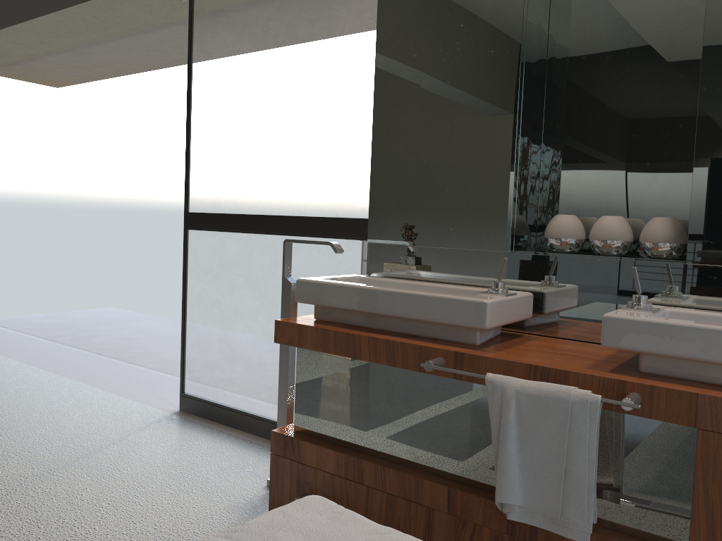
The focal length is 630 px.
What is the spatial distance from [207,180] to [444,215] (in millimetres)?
4027

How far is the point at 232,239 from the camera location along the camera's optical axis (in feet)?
19.0

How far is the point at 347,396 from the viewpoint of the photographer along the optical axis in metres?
2.09

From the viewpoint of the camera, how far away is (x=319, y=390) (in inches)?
85.3

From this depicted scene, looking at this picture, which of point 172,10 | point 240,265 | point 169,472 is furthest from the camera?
point 240,265

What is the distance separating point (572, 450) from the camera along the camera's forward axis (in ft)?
4.94

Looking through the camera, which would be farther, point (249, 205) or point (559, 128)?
point (249, 205)

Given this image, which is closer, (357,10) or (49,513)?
(49,513)

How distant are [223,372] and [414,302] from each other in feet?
23.6

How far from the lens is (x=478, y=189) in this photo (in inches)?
87.4

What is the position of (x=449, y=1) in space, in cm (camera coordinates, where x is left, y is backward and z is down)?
(-32, -227, -95)

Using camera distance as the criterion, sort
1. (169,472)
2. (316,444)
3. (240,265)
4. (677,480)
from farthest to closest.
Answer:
(240,265) > (169,472) > (316,444) > (677,480)

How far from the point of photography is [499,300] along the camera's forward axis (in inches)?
72.9

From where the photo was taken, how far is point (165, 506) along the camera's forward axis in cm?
229

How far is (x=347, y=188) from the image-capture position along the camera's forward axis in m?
5.16

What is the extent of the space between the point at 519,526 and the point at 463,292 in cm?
77

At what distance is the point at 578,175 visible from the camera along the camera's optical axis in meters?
2.24

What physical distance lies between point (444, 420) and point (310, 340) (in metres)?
0.53

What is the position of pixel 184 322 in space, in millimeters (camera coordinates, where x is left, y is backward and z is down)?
(954, -3379, 314)

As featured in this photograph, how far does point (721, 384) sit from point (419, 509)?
2.97 ft

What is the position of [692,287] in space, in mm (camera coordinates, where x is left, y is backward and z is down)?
(-977, -1842, 67)

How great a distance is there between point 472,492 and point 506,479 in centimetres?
23

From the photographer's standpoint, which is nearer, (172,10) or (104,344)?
(172,10)
